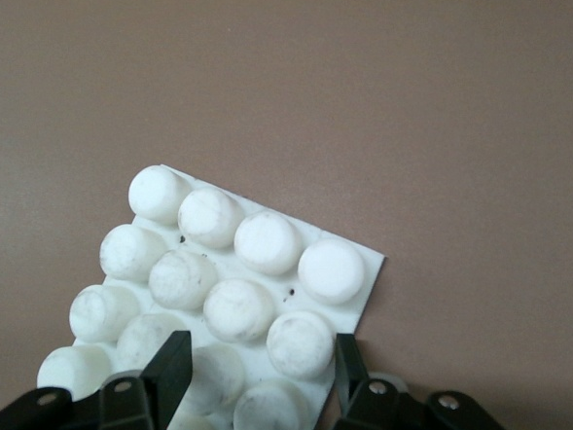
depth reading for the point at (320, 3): 8 in
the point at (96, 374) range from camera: 6 in
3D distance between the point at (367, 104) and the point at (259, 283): 4 in
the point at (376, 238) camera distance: 7 in
